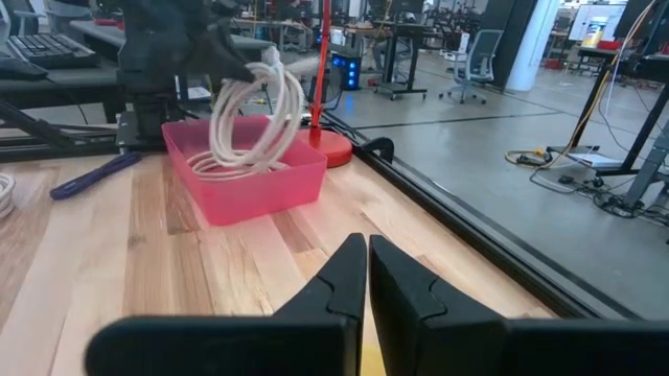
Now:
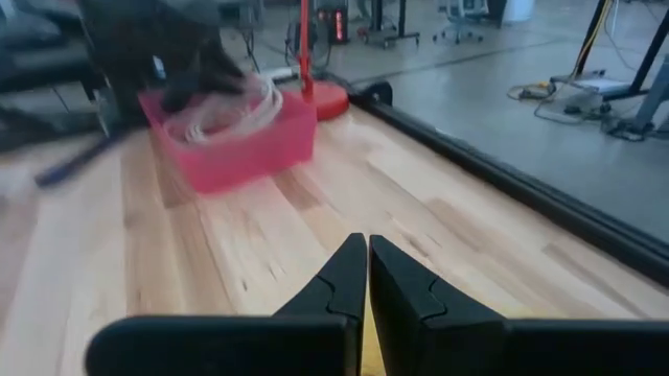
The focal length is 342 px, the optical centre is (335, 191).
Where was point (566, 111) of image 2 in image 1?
[560, 180]
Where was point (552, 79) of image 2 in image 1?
[548, 149]
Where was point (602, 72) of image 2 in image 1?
[596, 148]
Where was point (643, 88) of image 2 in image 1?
[634, 167]
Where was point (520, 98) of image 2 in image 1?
[517, 163]
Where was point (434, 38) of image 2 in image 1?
[440, 96]
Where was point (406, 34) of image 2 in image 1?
[413, 89]
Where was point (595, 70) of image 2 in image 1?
[589, 145]
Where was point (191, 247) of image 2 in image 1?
[189, 274]
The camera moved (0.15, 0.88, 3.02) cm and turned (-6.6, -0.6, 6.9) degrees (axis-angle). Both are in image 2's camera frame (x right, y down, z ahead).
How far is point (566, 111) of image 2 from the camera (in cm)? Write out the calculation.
Same point in image 1: (560, 180)
Lens distortion: small
Without the rotation = (560, 180) rotated by (6.6, 0.6, -6.9) degrees = (563, 112)
Parallax in x = 563 − 566 = -3 px, too small to triangulate
Depth ≈ 275.4 cm
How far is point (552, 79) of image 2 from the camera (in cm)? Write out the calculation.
Same point in image 1: (548, 149)
Lens distortion: small
Without the rotation = (548, 149) rotated by (6.6, 0.6, -6.9) degrees = (549, 81)
Parallax in x = 549 − 552 = -3 px, too small to triangulate
Depth ≈ 316.8 cm
